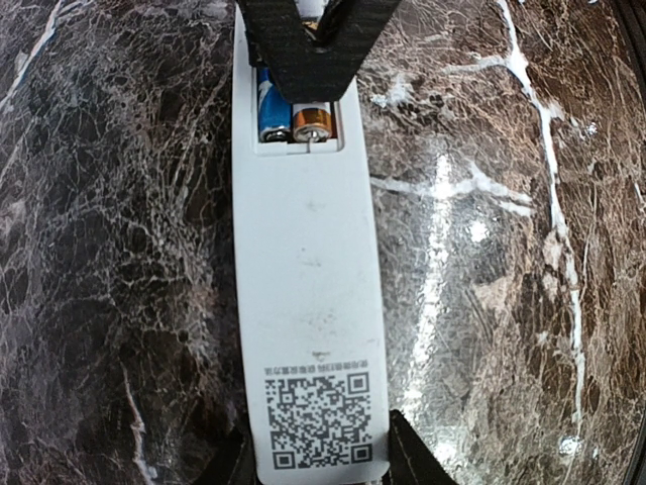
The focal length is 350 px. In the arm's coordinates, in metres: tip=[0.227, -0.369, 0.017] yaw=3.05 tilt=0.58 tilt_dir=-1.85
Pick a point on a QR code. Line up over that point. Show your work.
QR code: at (319, 414)
Going straight down, the gripper lands at: (322, 427)
Error right in the picture ≈ -0.003 m
Error up in the picture ≈ 0.011 m
Picture right, in the arm's axes = (cos(yaw), sin(yaw)) = (cos(3.05), sin(3.05)) = (-0.996, 0.091)
Picture up, in the arm's axes = (-sin(yaw), cos(yaw)) = (-0.091, -0.996)
Move = error right × picture right + error up × picture up = -0.003 × (-0.996, 0.091) + 0.011 × (-0.091, -0.996) = (0.002, -0.011) m
Goal = tip + move = (0.227, -0.369) + (0.002, -0.011) = (0.229, -0.380) m
Length of the move = √(0.002² + (-0.011)²) = 0.011 m
Lined up before the move (within 0.02 m)? 0.011 < 0.02, so yes
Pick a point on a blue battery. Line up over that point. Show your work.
Blue battery: at (275, 110)
Going straight down, the gripper lands at: (322, 427)
Error right in the picture ≈ -0.013 m
Error up in the picture ≈ 0.089 m
Picture right, in the arm's axes = (cos(yaw), sin(yaw)) = (cos(3.05), sin(3.05)) = (-0.996, 0.091)
Picture up, in the arm's axes = (-sin(yaw), cos(yaw)) = (-0.091, -0.996)
Move = error right × picture right + error up × picture up = -0.013 × (-0.996, 0.091) + 0.089 × (-0.091, -0.996) = (0.005, -0.090) m
Goal = tip + move = (0.227, -0.369) + (0.005, -0.090) = (0.232, -0.459) m
Length of the move = √(0.005² + (-0.090)²) = 0.090 m
Lined up before the move (within 0.02 m)? 0.090 ≥ 0.02, so no
